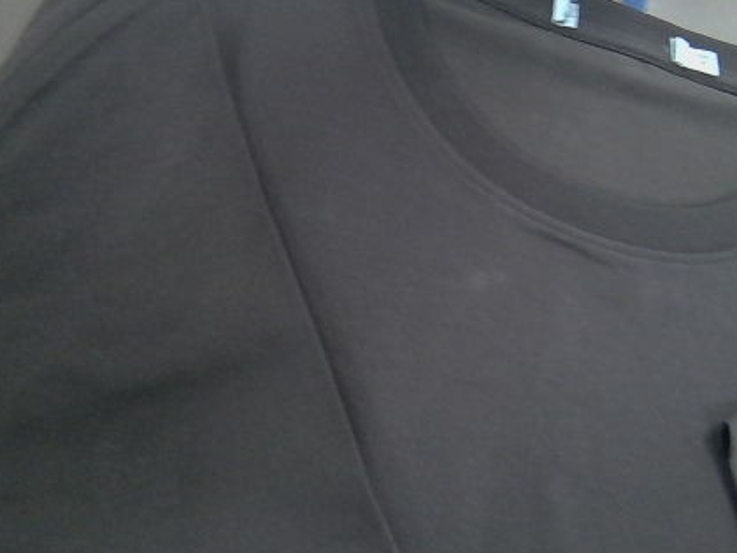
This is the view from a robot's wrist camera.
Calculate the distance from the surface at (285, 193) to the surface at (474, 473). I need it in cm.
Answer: Close to 9.9 cm.
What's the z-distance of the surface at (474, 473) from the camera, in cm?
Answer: It's roughly 23.6 cm from the lens.
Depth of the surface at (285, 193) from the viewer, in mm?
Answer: Looks like 247 mm.
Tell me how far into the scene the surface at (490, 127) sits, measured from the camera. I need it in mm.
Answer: It's about 274 mm away.
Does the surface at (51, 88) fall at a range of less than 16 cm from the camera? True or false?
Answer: False.
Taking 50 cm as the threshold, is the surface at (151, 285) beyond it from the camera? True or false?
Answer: False.
